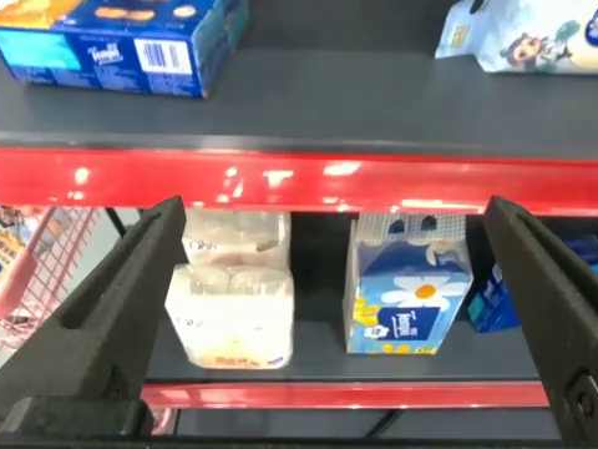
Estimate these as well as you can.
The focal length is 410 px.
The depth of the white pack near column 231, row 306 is 20.1 in.
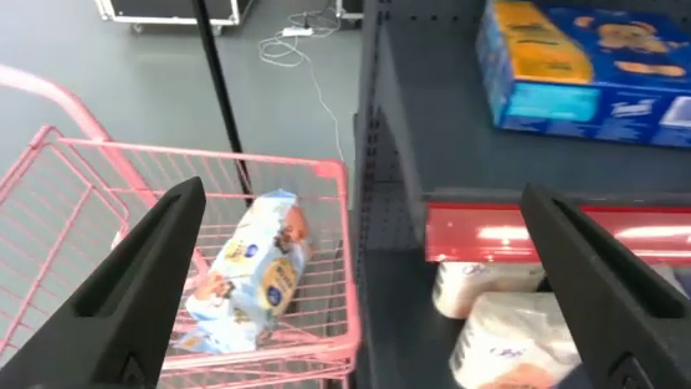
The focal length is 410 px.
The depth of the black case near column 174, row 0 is 86.5 in.
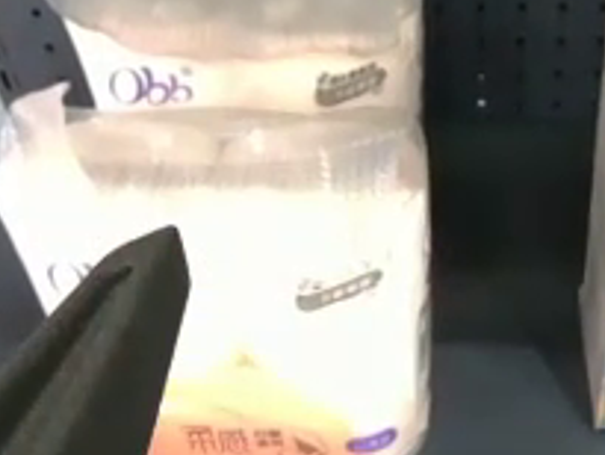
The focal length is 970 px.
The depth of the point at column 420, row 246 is 14.9 in.
